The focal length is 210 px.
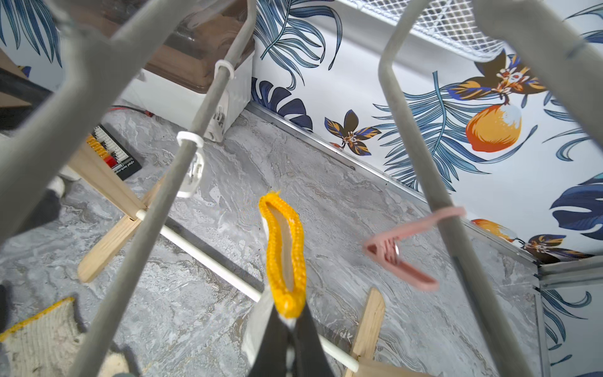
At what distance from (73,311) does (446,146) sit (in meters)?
0.671

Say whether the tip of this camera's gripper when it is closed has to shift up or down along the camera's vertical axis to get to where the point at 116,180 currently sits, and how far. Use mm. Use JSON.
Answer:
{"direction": "up", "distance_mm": 56}

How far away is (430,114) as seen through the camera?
0.387m

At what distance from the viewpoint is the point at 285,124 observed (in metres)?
0.547

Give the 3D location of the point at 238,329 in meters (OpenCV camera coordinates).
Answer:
(-0.082, 0.206, 0.323)

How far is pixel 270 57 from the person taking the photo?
47.5 cm

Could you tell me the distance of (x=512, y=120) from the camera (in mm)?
332

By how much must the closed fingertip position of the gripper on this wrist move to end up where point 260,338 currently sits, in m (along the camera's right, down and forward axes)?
(-0.029, 0.076, 0.092)

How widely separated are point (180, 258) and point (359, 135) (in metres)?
0.438

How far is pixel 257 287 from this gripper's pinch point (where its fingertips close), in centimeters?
28.9

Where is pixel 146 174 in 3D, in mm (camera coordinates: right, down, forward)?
(-289, -18, 419)

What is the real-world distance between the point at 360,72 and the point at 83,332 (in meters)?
0.585

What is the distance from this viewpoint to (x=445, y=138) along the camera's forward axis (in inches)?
15.91

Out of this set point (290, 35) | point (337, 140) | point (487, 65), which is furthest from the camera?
point (337, 140)

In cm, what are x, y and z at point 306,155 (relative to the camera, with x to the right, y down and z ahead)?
(3.4, -6.4, 50.3)

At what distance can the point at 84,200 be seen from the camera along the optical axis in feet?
1.241

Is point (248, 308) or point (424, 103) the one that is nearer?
point (248, 308)

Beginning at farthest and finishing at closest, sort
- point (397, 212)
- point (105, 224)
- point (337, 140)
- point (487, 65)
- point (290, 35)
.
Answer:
point (337, 140) > point (397, 212) > point (290, 35) > point (105, 224) > point (487, 65)

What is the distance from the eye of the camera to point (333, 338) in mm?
338

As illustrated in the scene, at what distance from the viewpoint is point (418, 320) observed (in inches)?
14.54

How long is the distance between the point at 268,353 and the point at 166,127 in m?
0.529

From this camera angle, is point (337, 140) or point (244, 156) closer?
point (244, 156)

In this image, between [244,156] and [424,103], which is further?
[244,156]

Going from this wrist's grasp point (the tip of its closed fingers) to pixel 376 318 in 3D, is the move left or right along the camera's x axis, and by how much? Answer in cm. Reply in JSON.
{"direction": "right", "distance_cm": 14.2}

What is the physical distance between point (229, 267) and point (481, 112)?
0.484 m

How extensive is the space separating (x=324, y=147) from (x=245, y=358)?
0.422 meters

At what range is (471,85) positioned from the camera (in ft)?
1.076
